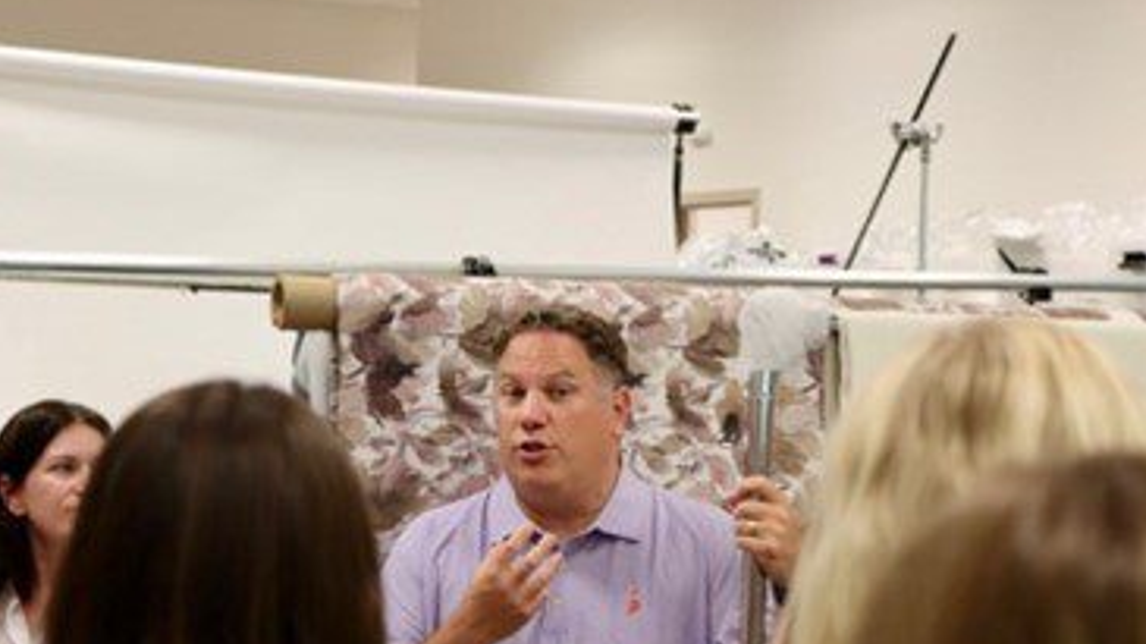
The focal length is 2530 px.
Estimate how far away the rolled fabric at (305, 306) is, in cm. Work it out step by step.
Opposite edges: (270, 303), (339, 303)
Physical size ≈ 9.0 cm
Size in the image = 339 - 270 = 69 px
Distance = focal length * physical size / size in the image = 2530 * 9.0 / 69 = 330.0 cm
